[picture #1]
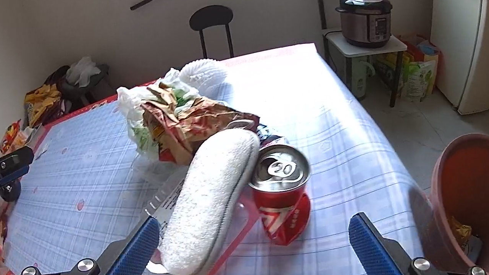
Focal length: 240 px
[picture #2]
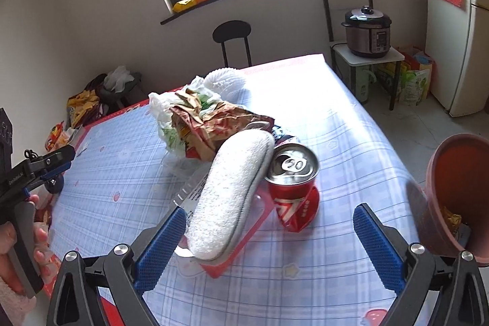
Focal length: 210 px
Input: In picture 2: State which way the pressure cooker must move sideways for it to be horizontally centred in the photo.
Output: left
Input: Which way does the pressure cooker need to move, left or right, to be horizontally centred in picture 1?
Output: left
